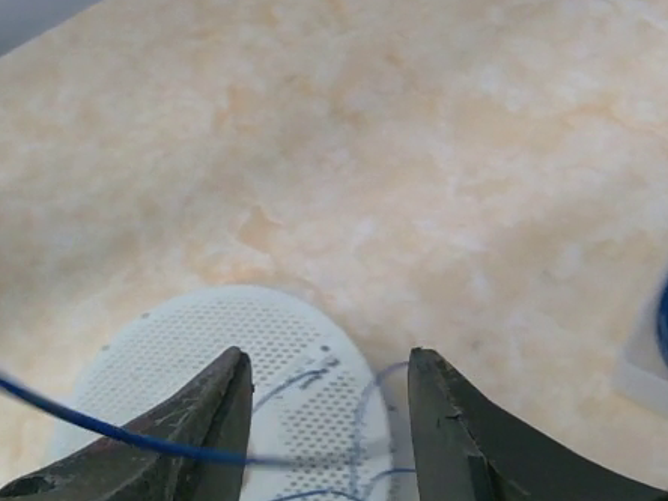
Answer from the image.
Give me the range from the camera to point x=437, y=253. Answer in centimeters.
42.7 centimeters from the camera.

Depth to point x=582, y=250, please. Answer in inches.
Somewhere near 15.7 inches.

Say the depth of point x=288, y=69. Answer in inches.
Looks like 21.0 inches.

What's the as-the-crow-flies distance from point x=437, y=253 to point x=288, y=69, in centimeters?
About 21.0 centimeters.

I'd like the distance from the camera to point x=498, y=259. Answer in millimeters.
Roughly 413 millimeters.

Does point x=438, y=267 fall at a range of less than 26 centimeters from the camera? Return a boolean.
false

